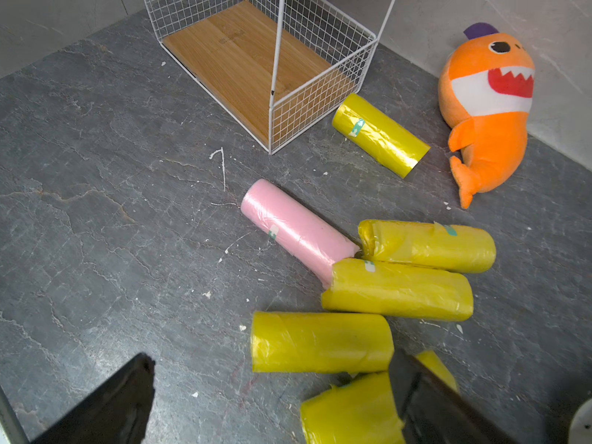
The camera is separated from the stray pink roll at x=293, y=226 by 27.5 cm.
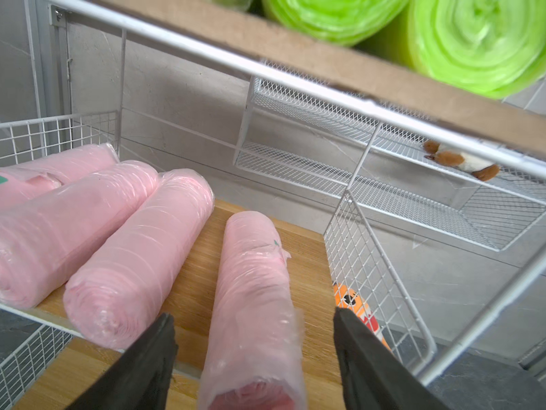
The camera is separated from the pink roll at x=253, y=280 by 13.9 cm.
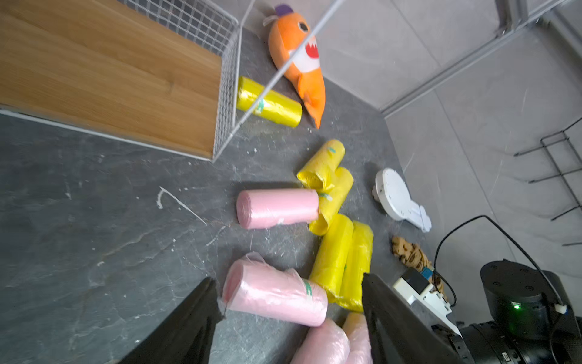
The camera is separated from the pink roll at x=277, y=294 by 23.9 cm.
